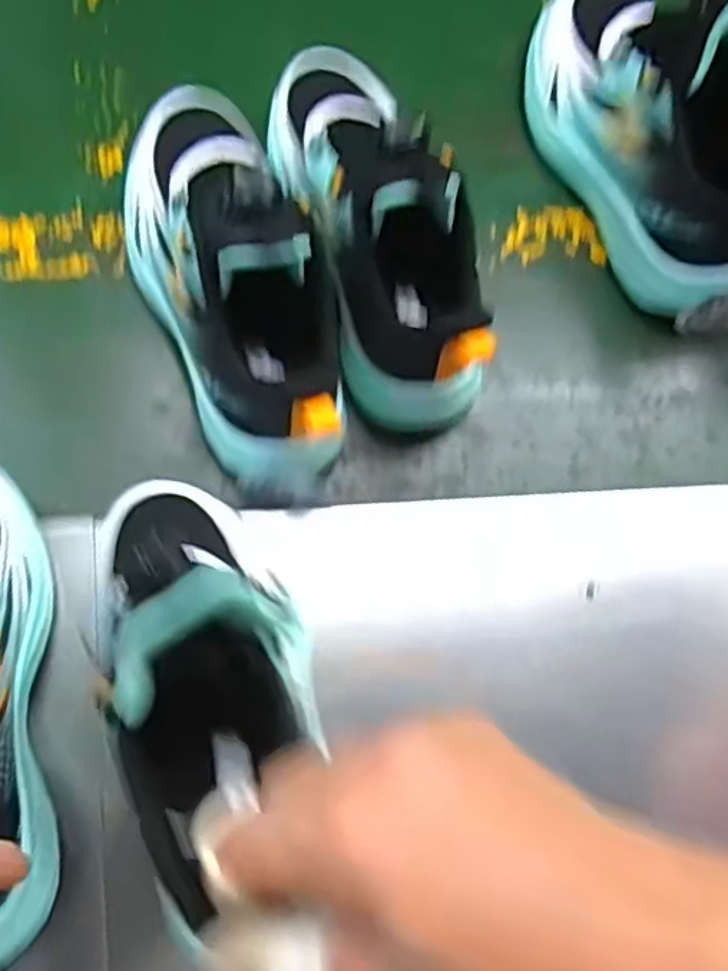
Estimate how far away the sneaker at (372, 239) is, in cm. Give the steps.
Edges: (322, 44), (450, 428)
Physical size across the line of sight: about 21.3 cm
Size in pixels = sqrt((450 - 322)^2 + (428 - 44)^2) = 405 px
Focal length: about 800 px
Distance = focal length * physical size / size in pixels = 800 * 21.3 / 405 = 42.1 cm
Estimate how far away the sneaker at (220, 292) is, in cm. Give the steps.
Edges: (157, 101), (322, 473)
Physical size across the line of sight: about 20.4 cm
Size in pixels = sqrt((322 - 157)^2 + (473 - 101)^2) = 407 px
Distance = focal length * physical size / size in pixels = 800 * 20.4 / 407 = 40.1 cm
